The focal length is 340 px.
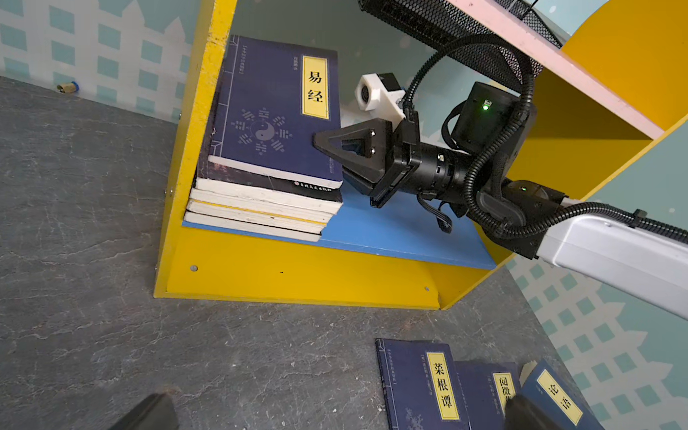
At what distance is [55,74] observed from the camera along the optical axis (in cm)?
54.9

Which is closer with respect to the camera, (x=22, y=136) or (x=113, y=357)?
(x=113, y=357)

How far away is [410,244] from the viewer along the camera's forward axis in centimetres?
48.5

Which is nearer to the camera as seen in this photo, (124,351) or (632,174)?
(124,351)

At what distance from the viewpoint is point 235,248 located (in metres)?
0.490

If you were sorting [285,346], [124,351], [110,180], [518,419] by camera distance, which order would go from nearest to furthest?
[518,419] < [124,351] < [285,346] < [110,180]

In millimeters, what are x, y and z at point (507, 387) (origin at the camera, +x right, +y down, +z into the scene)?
(278, 274, 568)

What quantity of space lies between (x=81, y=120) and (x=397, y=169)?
1.657 feet

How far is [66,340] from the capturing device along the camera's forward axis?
1.092ft

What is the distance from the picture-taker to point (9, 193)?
396 millimetres

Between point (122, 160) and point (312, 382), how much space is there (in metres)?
0.420

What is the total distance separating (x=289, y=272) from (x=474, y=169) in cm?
30.0

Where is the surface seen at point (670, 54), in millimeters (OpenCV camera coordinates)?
(398, -183, 421)

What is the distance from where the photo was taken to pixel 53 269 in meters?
0.369

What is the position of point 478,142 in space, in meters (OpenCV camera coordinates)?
(0.140, -0.070, 0.354)

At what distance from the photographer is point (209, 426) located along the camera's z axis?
34.6cm

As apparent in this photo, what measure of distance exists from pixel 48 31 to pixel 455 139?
62.1cm

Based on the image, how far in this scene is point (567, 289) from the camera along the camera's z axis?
0.803 m

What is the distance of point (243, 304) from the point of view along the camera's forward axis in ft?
1.495

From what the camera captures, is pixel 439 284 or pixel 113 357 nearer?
pixel 113 357

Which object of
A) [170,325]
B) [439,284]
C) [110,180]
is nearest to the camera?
[170,325]

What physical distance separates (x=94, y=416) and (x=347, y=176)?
1.087 ft

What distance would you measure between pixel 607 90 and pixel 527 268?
2.125 feet
